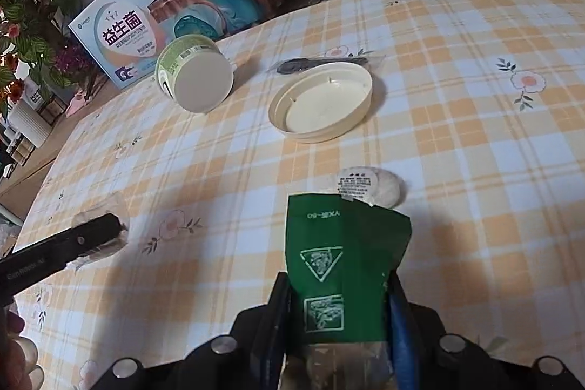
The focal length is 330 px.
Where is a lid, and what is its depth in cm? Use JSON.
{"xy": [329, 99], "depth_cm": 28.4}
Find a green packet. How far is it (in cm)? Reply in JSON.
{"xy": [343, 245], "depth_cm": 11.5}
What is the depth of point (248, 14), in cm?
46.7
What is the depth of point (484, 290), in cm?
15.5
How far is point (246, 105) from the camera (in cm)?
32.6
